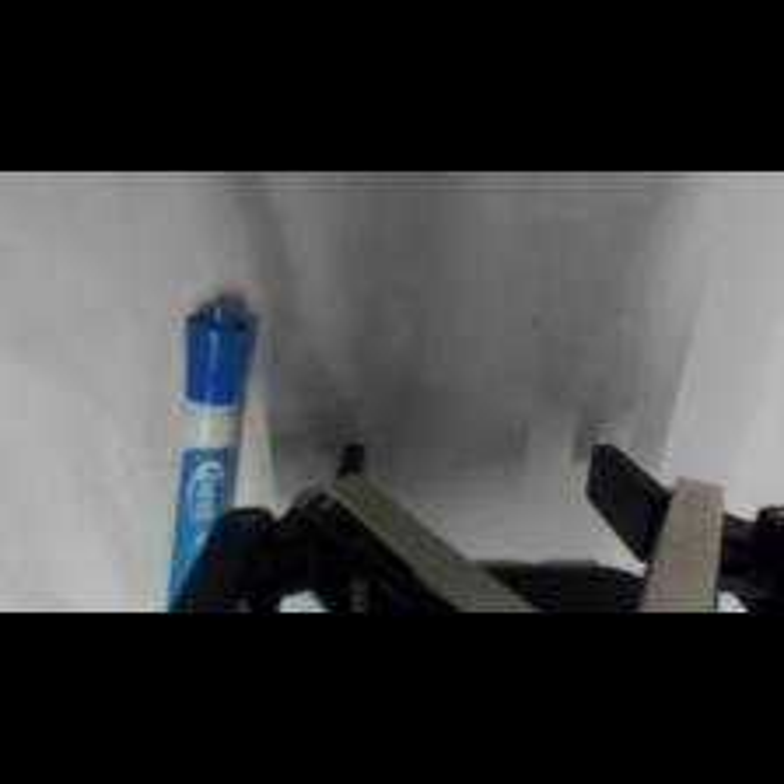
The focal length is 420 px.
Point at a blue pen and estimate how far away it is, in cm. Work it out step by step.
Pixel: (218, 341)
Endpoints: (182, 452), (231, 455)
Size in pixels = √((231 − 182)² + (455 − 452)²) = 49 px
True size ≈ 1.3 cm
Depth = focal length × true size / size in pixels = 420 × 1.3 / 49 = 11.1 cm
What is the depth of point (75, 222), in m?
0.11
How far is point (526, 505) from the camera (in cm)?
17.5
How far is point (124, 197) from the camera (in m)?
0.11
